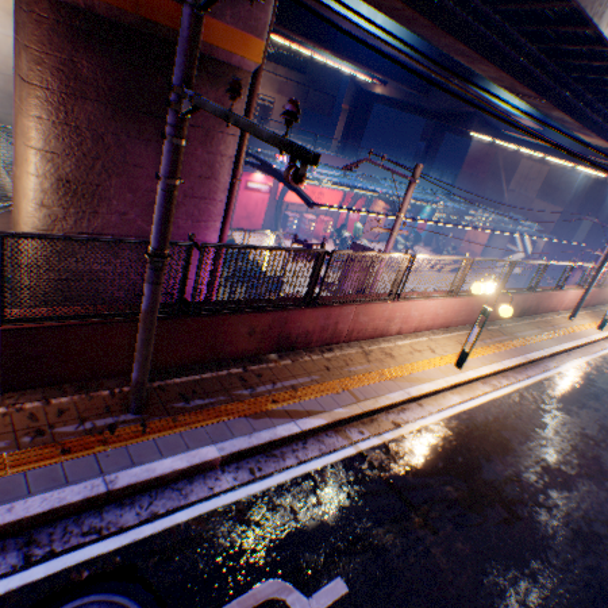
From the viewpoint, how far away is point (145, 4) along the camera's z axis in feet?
20.0

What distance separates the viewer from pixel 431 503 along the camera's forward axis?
6.36 meters

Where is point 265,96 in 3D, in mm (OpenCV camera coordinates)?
(-4232, -24311, 52329)

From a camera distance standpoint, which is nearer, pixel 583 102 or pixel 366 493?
pixel 366 493

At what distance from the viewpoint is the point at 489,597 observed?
5.17 meters

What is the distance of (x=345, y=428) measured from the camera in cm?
739

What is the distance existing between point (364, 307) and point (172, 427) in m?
4.81

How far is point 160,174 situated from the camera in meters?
4.93

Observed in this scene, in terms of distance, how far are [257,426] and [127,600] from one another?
272 centimetres

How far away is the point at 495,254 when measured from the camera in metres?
43.4

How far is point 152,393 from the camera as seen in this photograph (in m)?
6.72

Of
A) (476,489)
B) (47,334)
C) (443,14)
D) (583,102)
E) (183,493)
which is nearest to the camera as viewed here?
(183,493)

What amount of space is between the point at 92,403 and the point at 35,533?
1.84 metres

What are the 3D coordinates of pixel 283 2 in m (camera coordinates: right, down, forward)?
(-1.12, -18.41, 27.22)

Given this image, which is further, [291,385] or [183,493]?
[291,385]

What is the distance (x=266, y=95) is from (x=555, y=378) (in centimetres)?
4971

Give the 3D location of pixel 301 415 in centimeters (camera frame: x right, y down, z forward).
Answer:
(0, 185, 712)

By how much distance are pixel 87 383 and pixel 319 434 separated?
140 inches

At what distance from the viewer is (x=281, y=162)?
2519 centimetres

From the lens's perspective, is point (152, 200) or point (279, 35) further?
point (279, 35)

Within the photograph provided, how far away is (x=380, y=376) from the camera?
8.86m

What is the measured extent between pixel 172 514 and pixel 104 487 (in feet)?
2.69

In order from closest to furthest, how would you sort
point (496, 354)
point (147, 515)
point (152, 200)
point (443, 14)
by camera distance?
point (147, 515), point (152, 200), point (496, 354), point (443, 14)
